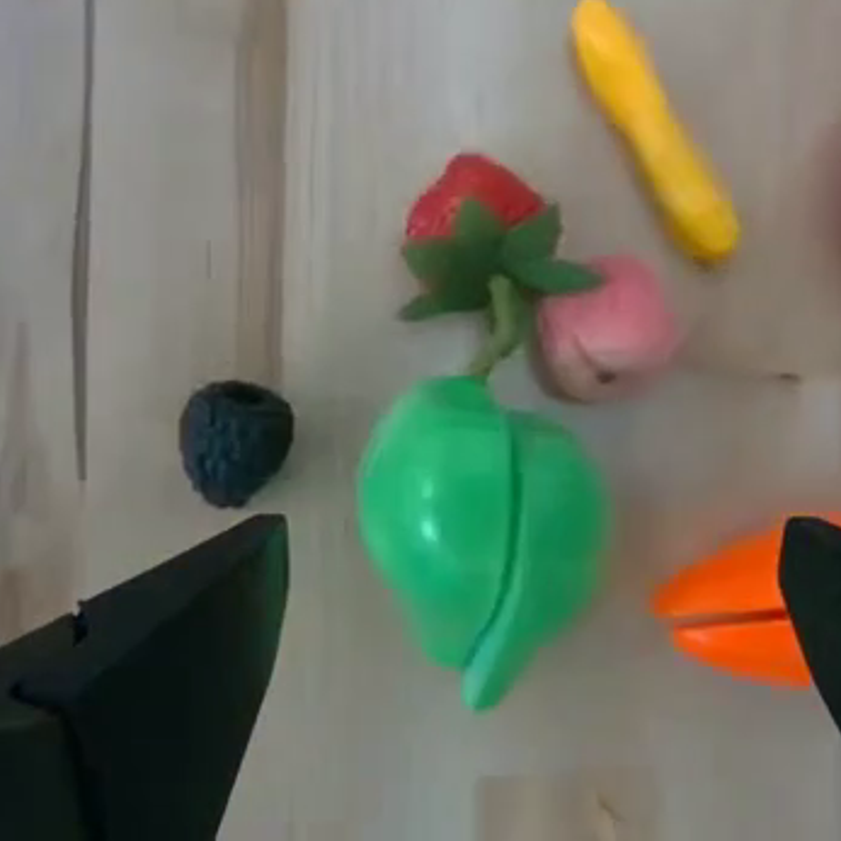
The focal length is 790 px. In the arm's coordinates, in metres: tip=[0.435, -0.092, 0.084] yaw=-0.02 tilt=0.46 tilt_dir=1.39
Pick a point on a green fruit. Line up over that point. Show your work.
Green fruit: pixel (481, 531)
Spot straight below the gripper: (517, 540)
Gap right in the picture ≈ -0.006 m
Gap up in the picture ≈ 0.001 m
Picture right, in the arm's axes = (cos(yaw), sin(yaw)) = (cos(-0.02), sin(-0.02)) = (1.000, -0.020)
Picture up, in the arm's axes = (-sin(yaw), cos(yaw)) = (0.020, 1.000)
Move = gap right × picture right + gap up × picture up = -0.006 × (1.000, -0.020) + 0.001 × (0.020, 1.000) = (-0.006, 0.001) m
Target = tip + move = (0.435, -0.092) + (-0.006, 0.001) = (0.429, -0.091) m
Length of the move = √((-0.006)² + 0.001²) = 0.006 m
Lined up before moving (within 0.02 m)? 0.006 < 0.02, so yes
